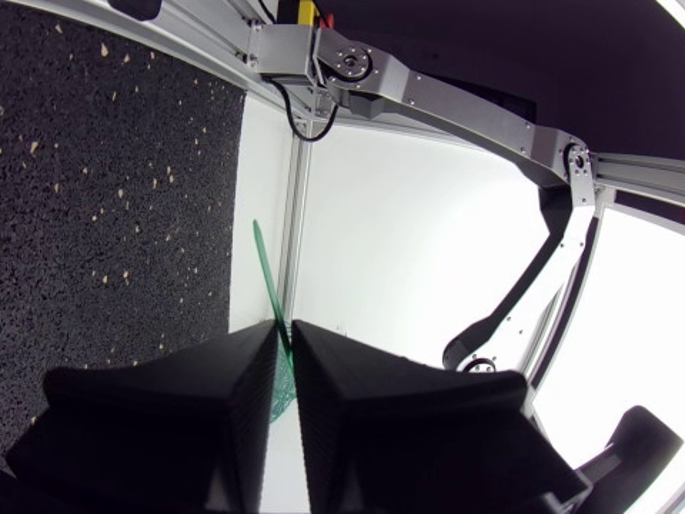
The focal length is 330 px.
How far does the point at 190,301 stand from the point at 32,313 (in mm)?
193

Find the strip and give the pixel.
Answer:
(267,271)

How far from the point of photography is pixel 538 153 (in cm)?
30.6

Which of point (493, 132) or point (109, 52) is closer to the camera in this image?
point (109, 52)

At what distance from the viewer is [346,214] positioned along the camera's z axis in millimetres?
768

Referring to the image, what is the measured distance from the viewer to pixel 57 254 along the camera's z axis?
12.1 cm

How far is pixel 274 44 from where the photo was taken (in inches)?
10.71

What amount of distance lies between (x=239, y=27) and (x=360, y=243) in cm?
59.7

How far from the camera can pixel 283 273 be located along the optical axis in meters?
0.781

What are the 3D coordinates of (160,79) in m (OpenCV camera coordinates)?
(-0.124, -0.126, 0.177)

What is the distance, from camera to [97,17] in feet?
0.314

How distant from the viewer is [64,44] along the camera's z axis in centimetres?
8.7

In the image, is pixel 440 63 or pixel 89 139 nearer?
pixel 89 139

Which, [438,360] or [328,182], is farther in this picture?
[438,360]

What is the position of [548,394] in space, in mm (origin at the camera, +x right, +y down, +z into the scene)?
(642, 415, 775)

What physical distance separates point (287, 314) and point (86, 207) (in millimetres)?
704

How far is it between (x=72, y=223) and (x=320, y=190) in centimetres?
64.8

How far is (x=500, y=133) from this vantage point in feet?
1.028
